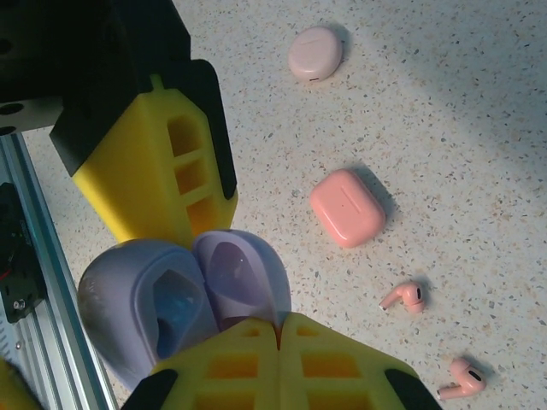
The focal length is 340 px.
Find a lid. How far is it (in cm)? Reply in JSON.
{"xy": [244, 272], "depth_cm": 8.4}
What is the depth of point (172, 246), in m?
0.079
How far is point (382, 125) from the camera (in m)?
0.274
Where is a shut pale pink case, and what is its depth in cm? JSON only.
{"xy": [315, 53], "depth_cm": 29.1}
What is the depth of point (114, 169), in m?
0.092
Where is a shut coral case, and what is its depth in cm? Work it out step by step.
Position in the image: (346, 207)
Endpoints: (324, 179), (369, 239)
Span in the image = sqrt((369 - 324)**2 + (239 - 179)**2) = 75 px
Physical span ~ 5.8 cm
Depth = focal length * physical span / span in the image = 340 * 5.8 / 75 = 26.3 cm
